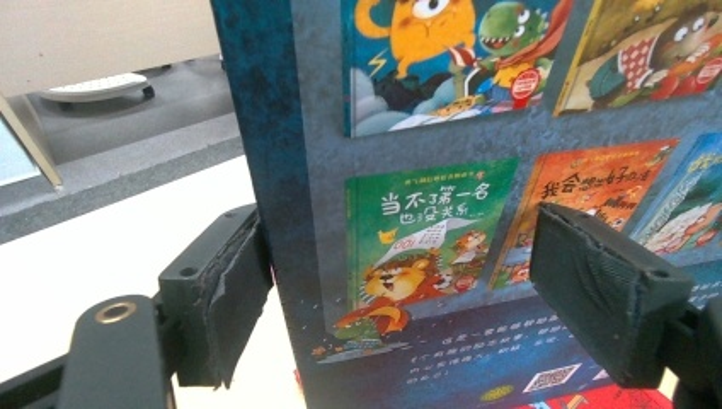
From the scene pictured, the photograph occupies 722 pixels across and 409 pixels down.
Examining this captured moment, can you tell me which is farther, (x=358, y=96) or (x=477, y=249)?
(x=477, y=249)

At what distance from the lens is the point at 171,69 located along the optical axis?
1989 mm

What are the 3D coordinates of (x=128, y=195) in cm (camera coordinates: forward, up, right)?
(125.7, 3.3, -79.8)

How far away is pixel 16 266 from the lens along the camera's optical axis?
12.65 inches

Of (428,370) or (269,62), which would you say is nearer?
(269,62)

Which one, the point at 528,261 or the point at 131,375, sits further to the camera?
the point at 528,261

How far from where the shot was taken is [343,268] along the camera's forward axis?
9.3cm

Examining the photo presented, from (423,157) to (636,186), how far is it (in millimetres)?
63

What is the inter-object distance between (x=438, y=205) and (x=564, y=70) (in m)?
0.038

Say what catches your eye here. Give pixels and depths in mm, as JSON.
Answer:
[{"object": "book", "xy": [426, 212], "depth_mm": 88}]

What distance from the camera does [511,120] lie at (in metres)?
0.077

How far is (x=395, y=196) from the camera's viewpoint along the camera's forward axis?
8.3 cm

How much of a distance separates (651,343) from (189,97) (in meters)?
1.994

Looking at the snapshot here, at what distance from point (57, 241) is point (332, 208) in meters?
0.386

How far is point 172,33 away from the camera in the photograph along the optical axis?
1.236m

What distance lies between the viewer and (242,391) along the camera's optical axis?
0.256 metres

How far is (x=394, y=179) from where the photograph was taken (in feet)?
0.263

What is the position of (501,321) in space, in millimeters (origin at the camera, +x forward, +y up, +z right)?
(134, -42, 51)
